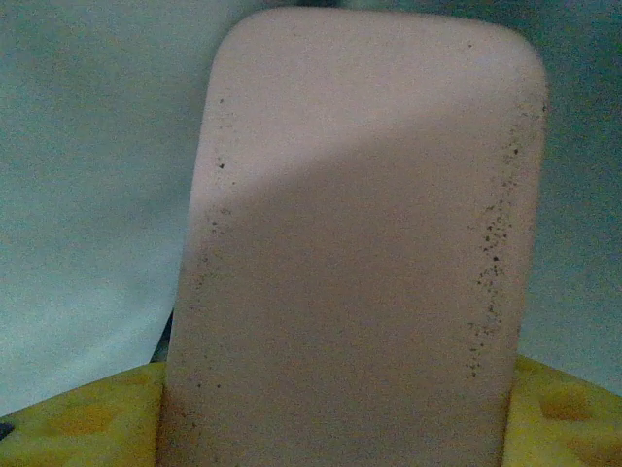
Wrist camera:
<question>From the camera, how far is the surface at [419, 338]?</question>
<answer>Maybe 2.5 in.</answer>
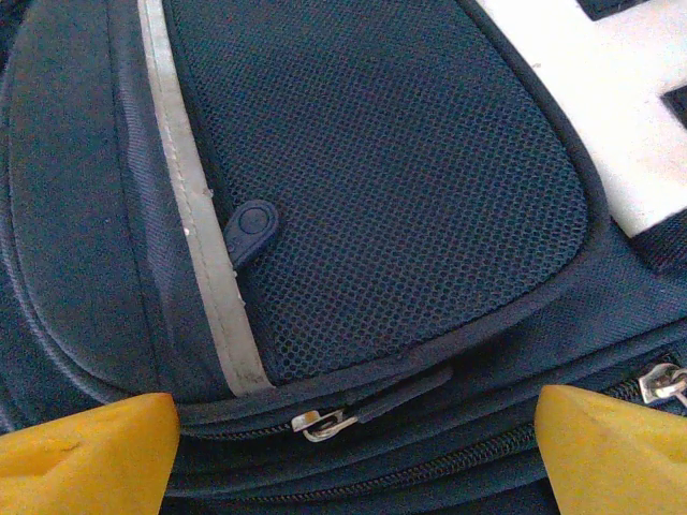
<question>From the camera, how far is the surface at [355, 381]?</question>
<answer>Maybe 3.8 in.</answer>
